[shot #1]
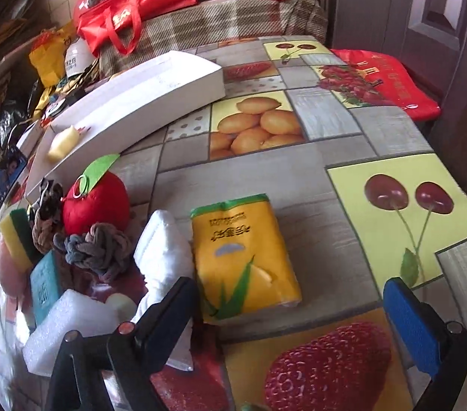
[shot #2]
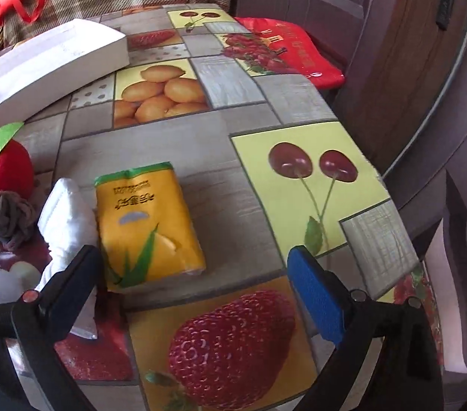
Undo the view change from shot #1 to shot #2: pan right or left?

left

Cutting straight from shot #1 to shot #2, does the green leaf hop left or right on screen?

left

